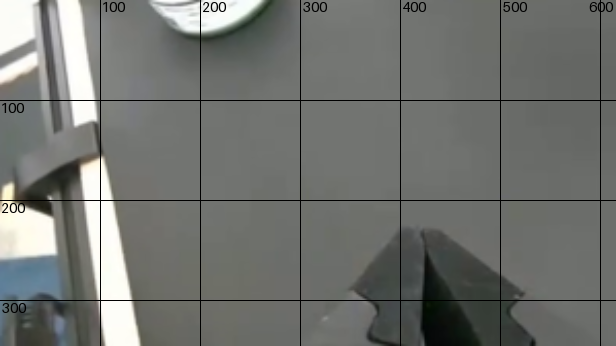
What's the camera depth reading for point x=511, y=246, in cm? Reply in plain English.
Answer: The estimated depth of point x=511, y=246 from the camera is 20.9 centimeters.
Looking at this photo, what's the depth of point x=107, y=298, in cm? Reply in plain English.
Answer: The depth of point x=107, y=298 is 26.8 centimeters.
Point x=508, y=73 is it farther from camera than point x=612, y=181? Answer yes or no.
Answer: yes
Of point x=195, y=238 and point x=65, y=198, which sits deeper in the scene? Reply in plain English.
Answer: In this photo, of point x=195, y=238 and point x=65, y=198, the more distant one is point x=65, y=198.
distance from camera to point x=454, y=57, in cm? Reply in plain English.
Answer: From where the picture was taken, point x=454, y=57 is about 25.6 centimeters away.
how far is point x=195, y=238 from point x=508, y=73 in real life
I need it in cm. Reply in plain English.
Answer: The direct distance between point x=508, y=73 and point x=195, y=238 works out to 18.0 centimeters.
